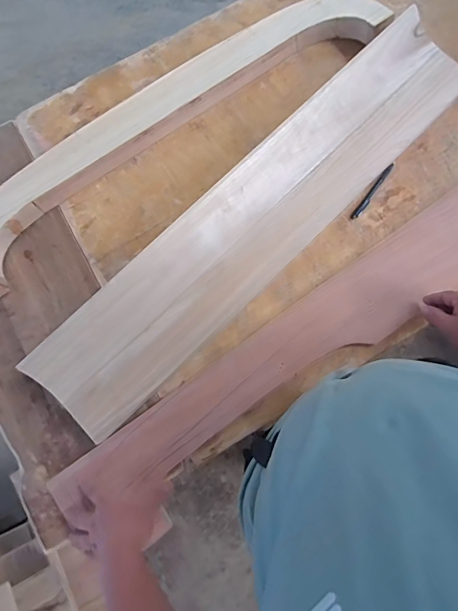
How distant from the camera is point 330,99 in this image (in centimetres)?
68.2

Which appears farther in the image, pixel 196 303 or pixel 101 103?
pixel 101 103

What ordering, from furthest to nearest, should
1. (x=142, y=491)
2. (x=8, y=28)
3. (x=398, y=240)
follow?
(x=8, y=28)
(x=398, y=240)
(x=142, y=491)

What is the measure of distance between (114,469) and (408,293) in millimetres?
567

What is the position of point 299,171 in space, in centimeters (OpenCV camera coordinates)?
(12.4, -23.7, 69.2)

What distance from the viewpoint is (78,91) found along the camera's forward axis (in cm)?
79.7

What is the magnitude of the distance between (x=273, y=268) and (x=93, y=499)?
456 mm

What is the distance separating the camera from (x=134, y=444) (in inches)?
26.28

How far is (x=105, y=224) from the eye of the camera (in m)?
0.753

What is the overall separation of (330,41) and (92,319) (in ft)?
2.375

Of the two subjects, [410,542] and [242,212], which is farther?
[242,212]

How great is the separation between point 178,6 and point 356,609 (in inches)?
83.41

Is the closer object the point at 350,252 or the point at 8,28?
the point at 350,252

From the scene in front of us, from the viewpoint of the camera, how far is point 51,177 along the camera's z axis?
74.5 cm

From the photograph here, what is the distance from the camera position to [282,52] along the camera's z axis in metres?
0.754

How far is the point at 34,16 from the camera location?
1723 mm

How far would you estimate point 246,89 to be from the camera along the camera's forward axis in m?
0.770

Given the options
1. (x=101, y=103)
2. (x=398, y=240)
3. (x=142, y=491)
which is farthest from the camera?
(x=101, y=103)

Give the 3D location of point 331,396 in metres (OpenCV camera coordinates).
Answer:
(0.100, 0.087, 0.390)

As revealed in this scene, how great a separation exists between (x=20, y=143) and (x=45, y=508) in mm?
664

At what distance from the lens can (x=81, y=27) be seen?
1710mm

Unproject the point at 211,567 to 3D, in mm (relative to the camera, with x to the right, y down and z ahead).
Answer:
(-56, 863, 1396)

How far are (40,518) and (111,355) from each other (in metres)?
0.288
